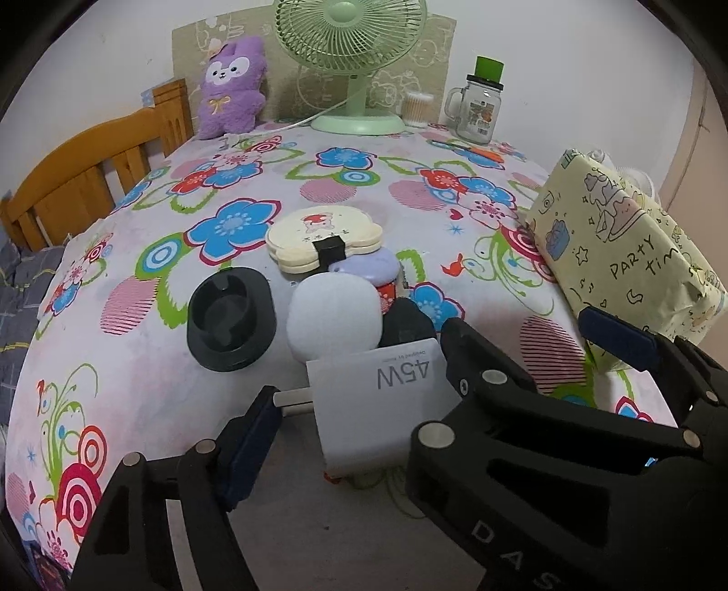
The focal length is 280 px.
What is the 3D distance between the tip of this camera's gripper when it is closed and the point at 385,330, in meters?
0.033

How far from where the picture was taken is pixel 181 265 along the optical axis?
0.170 m

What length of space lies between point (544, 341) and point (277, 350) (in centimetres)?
15.9

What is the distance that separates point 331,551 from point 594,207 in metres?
0.246

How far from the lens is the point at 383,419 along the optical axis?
3.62 inches

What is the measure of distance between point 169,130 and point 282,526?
2.233 ft

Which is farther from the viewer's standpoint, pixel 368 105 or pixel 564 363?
pixel 368 105

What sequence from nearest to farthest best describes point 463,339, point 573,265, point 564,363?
1. point 463,339
2. point 564,363
3. point 573,265

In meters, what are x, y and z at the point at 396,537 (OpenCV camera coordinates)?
(0.012, 0.088, 0.087)

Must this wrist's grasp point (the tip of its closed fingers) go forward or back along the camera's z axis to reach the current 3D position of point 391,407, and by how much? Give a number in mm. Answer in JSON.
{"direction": "back", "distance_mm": 35}

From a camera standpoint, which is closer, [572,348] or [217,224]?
[572,348]

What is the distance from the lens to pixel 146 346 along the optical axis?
0.420ft

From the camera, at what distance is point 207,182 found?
0.256 m

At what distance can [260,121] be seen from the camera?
1.468 ft

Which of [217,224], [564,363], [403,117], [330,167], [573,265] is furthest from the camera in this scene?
[403,117]

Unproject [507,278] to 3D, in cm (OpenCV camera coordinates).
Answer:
(10.2, -2.9, 18.6)

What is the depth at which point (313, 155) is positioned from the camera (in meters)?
0.305

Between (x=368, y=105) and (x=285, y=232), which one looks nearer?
(x=285, y=232)

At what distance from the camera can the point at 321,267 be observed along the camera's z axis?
0.160m

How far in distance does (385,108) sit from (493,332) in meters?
0.567

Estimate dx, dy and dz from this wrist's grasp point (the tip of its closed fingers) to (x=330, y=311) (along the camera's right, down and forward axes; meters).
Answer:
(-0.017, -0.038, 0.001)

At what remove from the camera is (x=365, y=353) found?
0.358 ft

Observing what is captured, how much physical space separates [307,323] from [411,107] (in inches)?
20.48

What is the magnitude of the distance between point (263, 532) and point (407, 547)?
0.191 ft

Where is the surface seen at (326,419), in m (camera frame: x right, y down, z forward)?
(-0.014, 0.035, 0.091)

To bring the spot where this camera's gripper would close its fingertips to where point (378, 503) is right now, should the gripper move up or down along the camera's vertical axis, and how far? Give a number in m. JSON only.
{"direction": "down", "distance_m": 0.041}

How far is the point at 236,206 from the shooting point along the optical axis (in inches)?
8.69
